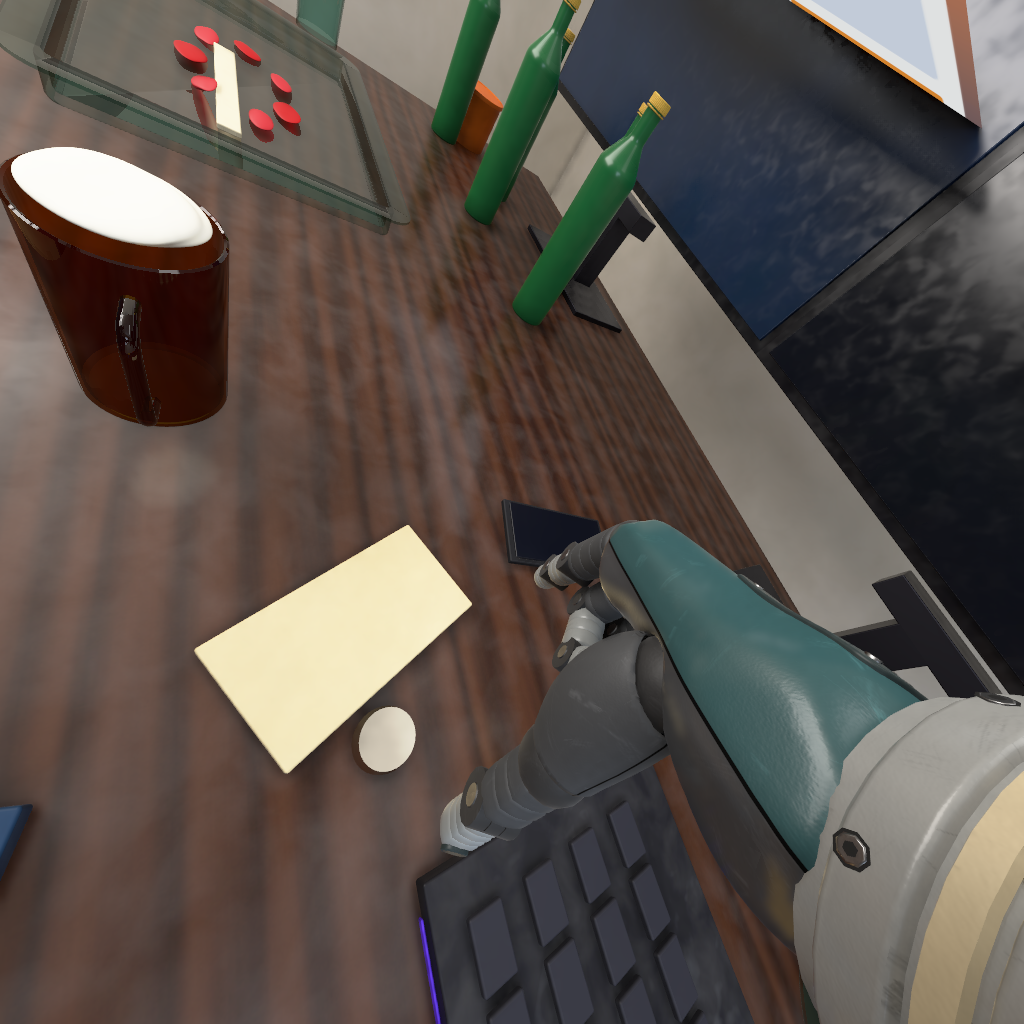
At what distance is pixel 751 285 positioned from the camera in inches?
27.78

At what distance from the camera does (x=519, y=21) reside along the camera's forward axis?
166.3 cm

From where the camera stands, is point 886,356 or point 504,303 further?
point 504,303

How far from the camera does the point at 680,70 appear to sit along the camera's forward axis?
80.2 cm

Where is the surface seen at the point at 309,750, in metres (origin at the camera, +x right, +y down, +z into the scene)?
(-0.146, 0.172, 0.278)

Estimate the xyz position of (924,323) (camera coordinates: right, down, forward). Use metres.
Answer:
(0.572, -0.261, 0.534)

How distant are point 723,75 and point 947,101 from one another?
1.344 feet

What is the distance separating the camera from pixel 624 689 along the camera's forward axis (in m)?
0.088

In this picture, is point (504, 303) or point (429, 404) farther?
point (504, 303)

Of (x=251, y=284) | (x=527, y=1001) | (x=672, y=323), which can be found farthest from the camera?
(x=672, y=323)

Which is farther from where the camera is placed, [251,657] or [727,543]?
[727,543]

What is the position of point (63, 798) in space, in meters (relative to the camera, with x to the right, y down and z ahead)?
(-0.256, 0.163, 0.220)

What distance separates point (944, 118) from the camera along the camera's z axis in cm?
51.5

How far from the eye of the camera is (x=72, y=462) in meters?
0.296

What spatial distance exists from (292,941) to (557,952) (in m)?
0.186

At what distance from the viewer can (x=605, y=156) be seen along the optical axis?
1.975 feet

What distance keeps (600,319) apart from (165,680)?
1.071 m

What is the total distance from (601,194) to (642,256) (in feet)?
4.853

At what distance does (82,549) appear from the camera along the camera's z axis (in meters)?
0.275

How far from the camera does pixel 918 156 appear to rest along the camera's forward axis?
1.754 feet

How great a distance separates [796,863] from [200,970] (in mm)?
340

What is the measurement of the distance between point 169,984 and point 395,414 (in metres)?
0.475

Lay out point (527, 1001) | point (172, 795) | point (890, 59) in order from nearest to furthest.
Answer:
point (172, 795)
point (527, 1001)
point (890, 59)
